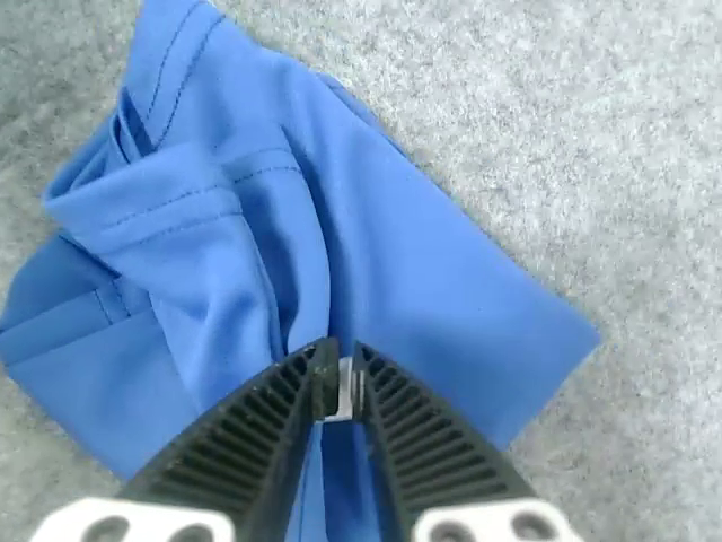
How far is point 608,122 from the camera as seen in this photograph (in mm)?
185

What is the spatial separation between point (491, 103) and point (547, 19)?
0.120 ft

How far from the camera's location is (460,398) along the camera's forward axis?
0.160 meters

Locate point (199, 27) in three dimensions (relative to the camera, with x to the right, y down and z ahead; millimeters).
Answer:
(-53, -76, 158)

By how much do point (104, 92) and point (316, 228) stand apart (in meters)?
0.087

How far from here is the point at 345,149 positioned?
6.29 inches

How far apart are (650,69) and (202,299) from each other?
6.92 inches

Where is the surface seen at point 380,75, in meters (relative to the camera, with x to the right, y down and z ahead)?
(0.003, -0.068, 0.178)

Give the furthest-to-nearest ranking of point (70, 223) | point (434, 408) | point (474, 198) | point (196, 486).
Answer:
point (474, 198) → point (70, 223) → point (434, 408) → point (196, 486)

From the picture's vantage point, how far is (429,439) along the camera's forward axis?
0.308 feet

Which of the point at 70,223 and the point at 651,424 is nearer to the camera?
the point at 70,223

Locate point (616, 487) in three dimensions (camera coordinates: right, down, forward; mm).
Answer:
(90, 79, 187)

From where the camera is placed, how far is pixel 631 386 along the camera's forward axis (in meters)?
0.187

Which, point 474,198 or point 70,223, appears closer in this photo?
point 70,223

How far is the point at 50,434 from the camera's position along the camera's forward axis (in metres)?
0.170

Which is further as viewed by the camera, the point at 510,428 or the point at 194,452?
the point at 510,428

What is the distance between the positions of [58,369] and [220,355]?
0.054m

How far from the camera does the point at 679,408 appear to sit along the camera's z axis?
189 mm

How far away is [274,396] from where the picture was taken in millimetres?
107

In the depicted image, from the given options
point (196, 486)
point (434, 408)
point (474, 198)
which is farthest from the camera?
point (474, 198)

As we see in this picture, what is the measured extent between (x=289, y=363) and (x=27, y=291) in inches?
3.61

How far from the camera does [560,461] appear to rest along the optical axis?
18.5 cm
